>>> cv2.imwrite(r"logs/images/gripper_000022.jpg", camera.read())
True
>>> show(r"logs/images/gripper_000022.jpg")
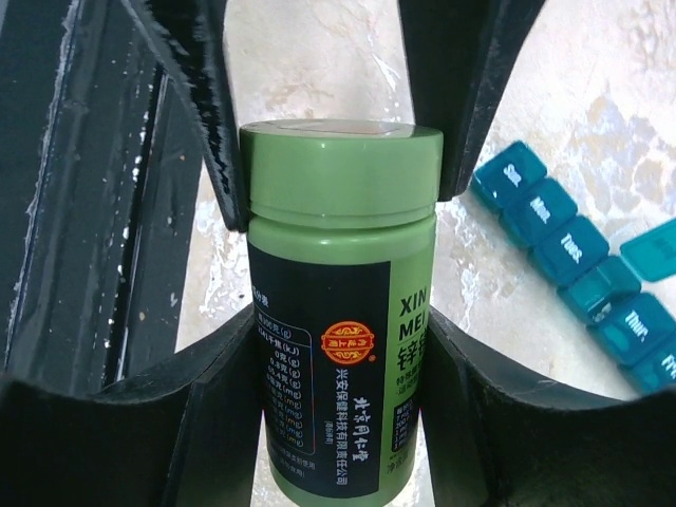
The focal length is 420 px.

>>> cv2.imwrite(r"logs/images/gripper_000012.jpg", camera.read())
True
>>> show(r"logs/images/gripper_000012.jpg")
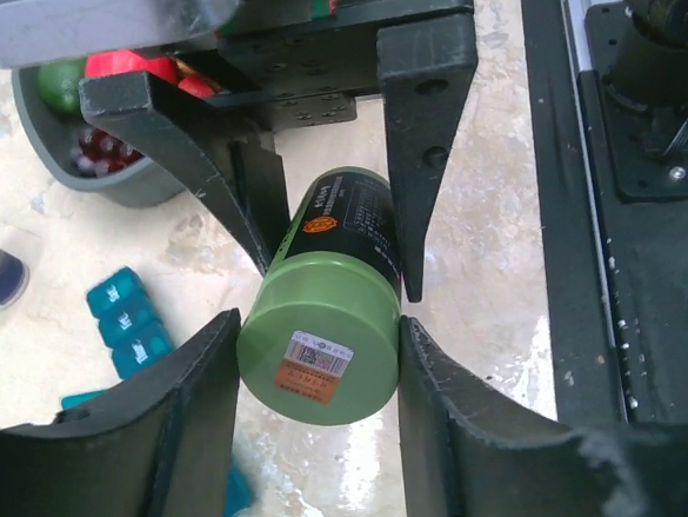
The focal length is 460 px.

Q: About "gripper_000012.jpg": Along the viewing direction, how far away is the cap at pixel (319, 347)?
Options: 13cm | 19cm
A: 13cm
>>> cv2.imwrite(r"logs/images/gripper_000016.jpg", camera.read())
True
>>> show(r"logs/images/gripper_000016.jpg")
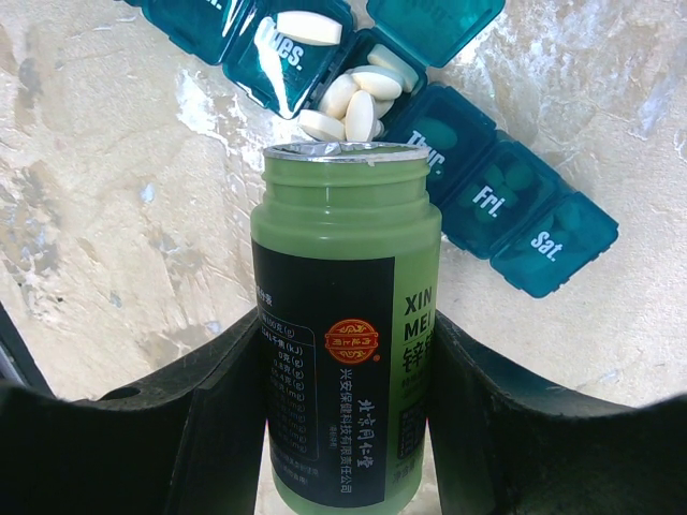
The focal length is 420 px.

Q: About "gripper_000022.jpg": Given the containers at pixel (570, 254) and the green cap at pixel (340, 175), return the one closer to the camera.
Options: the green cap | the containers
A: the green cap
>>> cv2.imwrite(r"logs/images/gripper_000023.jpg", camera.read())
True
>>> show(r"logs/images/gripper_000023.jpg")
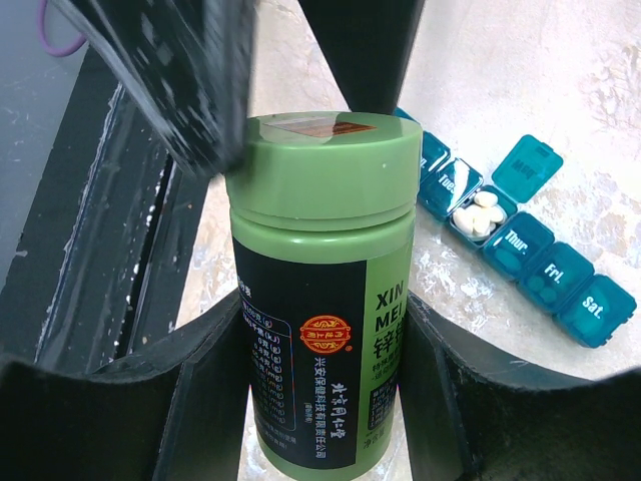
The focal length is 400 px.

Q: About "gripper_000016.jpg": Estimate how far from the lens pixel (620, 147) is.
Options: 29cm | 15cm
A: 15cm
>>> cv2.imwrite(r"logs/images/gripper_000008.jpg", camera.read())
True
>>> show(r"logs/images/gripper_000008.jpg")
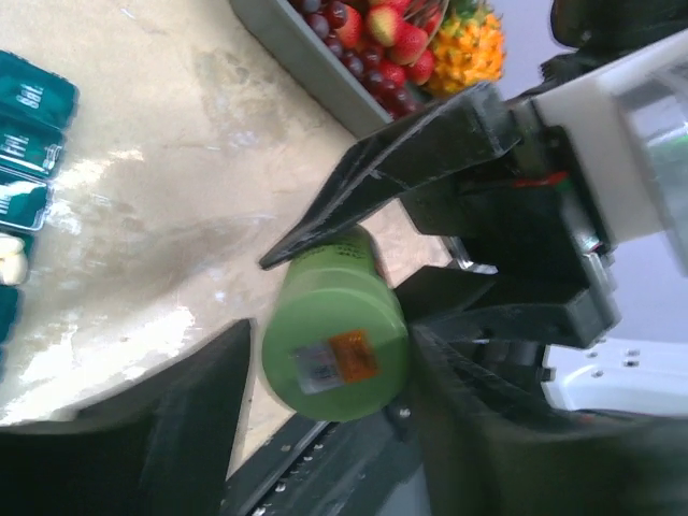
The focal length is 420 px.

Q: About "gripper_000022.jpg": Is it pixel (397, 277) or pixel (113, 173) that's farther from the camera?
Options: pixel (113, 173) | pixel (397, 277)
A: pixel (113, 173)
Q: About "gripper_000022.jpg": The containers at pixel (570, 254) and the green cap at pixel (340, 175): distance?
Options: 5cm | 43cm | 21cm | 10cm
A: 21cm
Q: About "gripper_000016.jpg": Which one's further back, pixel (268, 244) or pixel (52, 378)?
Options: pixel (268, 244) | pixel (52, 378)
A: pixel (52, 378)
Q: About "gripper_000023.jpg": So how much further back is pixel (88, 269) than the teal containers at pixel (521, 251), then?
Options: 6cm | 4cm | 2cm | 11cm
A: 6cm
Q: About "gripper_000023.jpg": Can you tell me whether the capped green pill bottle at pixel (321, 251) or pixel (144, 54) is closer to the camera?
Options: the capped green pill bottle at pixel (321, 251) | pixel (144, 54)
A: pixel (144, 54)
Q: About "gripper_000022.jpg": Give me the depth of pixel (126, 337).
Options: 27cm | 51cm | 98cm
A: 27cm
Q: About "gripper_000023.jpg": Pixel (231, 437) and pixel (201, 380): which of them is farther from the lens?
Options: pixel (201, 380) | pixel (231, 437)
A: pixel (231, 437)
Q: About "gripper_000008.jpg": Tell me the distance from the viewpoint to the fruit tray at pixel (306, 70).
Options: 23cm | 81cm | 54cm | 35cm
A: 35cm
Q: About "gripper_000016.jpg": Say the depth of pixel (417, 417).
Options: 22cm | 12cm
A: 12cm
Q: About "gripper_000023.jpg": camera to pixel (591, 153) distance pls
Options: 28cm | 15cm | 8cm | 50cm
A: 28cm
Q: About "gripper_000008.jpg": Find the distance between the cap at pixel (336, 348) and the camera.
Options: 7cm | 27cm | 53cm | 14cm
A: 14cm
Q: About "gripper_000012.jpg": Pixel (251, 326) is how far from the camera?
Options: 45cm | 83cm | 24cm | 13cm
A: 13cm
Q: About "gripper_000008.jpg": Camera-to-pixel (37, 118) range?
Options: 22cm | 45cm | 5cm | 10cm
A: 22cm
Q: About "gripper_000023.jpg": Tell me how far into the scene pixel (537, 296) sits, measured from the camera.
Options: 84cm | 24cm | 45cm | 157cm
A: 24cm
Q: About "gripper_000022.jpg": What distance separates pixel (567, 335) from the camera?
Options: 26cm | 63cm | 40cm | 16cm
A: 26cm
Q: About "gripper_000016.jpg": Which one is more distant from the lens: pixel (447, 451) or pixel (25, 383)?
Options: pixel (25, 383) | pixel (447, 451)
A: pixel (25, 383)
